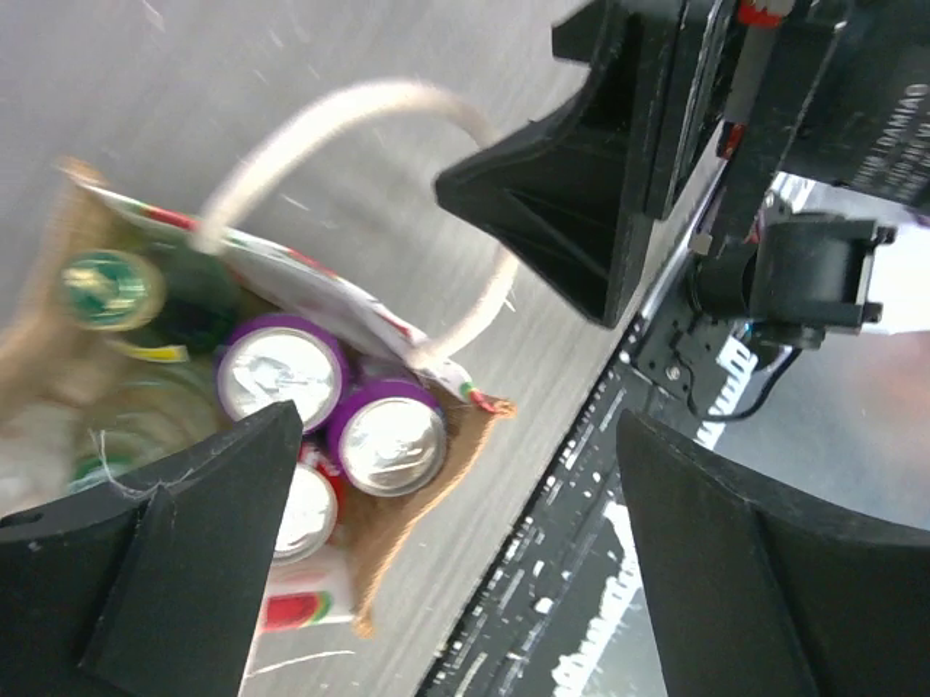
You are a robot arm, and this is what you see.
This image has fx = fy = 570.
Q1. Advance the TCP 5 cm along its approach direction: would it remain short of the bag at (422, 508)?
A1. No

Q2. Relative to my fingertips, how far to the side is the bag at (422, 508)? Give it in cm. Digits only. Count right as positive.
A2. -1.9

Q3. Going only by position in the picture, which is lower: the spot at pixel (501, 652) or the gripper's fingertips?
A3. The spot at pixel (501, 652)

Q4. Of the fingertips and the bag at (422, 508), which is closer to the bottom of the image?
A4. The bag at (422, 508)

